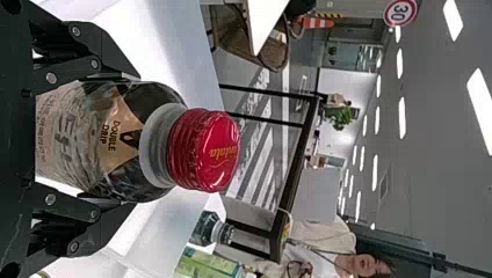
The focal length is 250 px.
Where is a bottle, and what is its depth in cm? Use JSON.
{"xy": [127, 145], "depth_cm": 10.6}
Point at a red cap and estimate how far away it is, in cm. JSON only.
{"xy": [203, 137], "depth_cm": 10.4}
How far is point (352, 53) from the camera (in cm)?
771.2
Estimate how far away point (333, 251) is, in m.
1.561
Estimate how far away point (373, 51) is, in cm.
783.6
